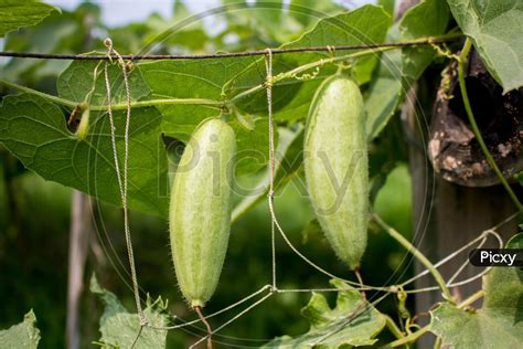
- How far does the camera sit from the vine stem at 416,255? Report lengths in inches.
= 26.2
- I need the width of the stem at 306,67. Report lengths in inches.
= 0.1
